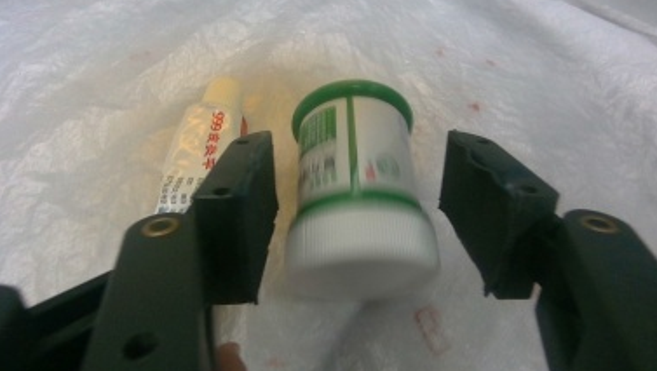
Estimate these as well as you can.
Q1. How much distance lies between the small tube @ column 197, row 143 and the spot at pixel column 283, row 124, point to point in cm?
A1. Looks like 3.7 cm.

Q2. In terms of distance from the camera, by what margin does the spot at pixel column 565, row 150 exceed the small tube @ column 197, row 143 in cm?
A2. The gap is 3.2 cm.

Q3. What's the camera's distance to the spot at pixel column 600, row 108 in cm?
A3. The depth is 17.1 cm.

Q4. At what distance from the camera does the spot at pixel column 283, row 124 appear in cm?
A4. 14.8 cm or so.

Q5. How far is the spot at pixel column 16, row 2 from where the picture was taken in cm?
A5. Its depth is about 17.3 cm.

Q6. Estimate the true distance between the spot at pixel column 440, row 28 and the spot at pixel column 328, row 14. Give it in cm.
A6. I get 5.9 cm.

